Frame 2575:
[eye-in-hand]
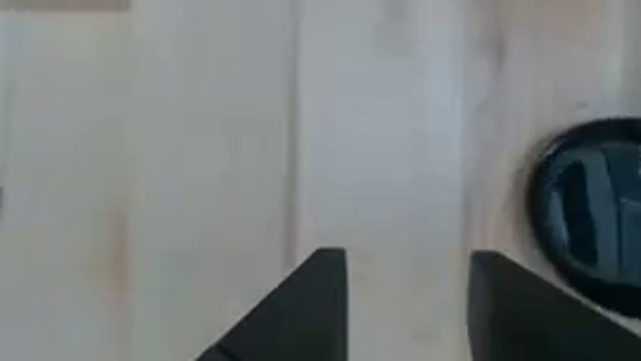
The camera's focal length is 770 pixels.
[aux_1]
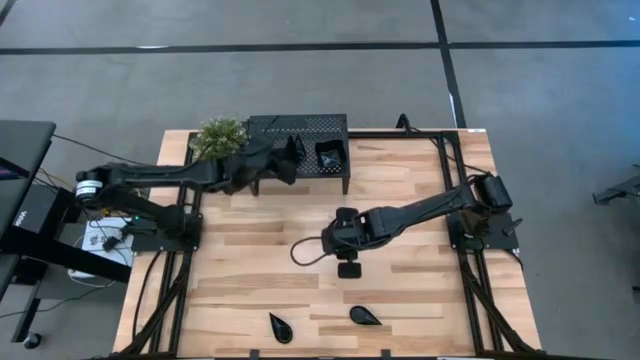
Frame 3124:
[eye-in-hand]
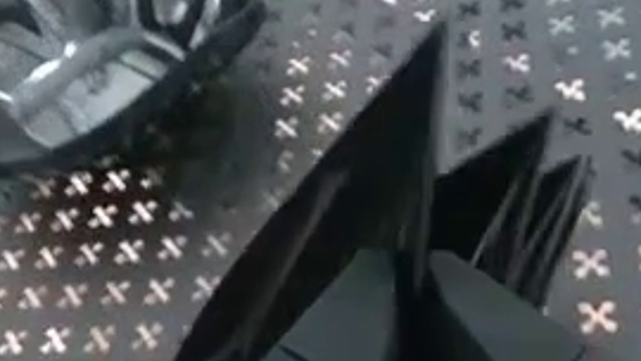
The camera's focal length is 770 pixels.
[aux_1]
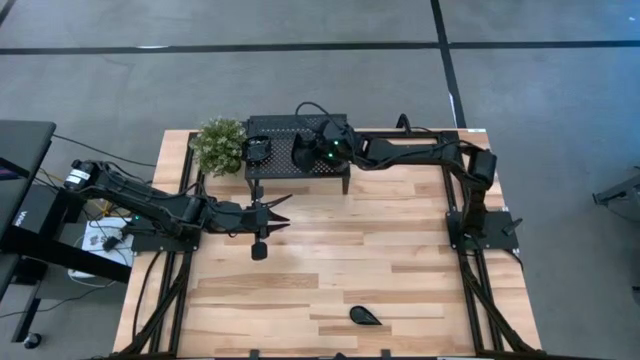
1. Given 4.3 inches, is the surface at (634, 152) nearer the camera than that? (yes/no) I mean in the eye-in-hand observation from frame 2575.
no
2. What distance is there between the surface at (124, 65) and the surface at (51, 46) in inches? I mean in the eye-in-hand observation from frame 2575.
0.8
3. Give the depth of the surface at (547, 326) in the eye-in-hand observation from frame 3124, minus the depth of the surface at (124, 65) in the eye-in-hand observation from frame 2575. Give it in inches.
-4.7
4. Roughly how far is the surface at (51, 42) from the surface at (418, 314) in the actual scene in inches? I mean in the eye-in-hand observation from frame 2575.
4.7
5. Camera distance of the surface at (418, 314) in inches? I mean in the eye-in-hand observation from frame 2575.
8.0
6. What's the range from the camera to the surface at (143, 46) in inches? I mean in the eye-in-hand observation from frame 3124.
7.9
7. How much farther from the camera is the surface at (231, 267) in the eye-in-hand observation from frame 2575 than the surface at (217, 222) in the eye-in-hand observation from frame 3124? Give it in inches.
1.1
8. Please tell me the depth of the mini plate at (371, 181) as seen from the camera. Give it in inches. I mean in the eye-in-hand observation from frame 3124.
4.8
